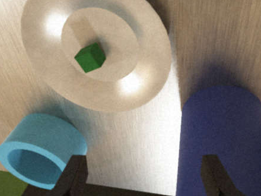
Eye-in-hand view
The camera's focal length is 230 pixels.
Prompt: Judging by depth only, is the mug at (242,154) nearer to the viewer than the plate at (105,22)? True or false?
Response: true

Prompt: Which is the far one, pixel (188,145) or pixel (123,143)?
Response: pixel (123,143)

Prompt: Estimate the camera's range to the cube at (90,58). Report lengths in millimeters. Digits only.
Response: 205

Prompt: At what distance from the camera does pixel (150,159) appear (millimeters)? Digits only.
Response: 320

